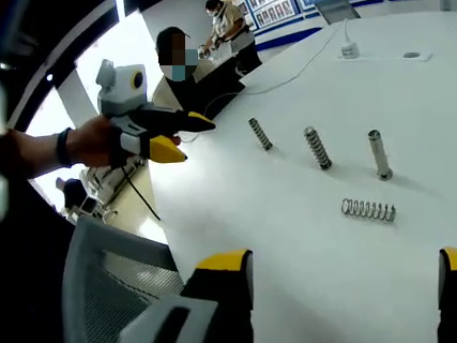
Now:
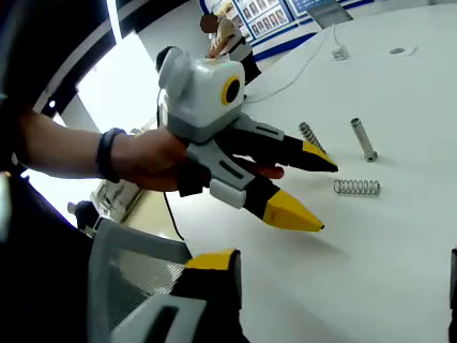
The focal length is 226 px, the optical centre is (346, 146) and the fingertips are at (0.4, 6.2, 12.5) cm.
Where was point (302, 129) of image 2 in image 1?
[308, 134]
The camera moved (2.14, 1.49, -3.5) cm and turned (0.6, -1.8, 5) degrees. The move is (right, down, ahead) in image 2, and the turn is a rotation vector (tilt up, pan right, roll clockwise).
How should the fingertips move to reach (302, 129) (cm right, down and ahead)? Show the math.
In image 1: (308, 134)
Lens distortion: too large to triangulate
Depth ≈ 28.5 cm
Right of the camera ≈ -5.7 cm
Down from the camera ≈ -2.3 cm
From the fingertips = (right, down, depth) - fingertips = (-5.7, -2.3, 28.5) - (0.4, 6.2, 12.5) = (-6.1, -8.5, 16.0) cm
Is that point where the fingertips would close? no
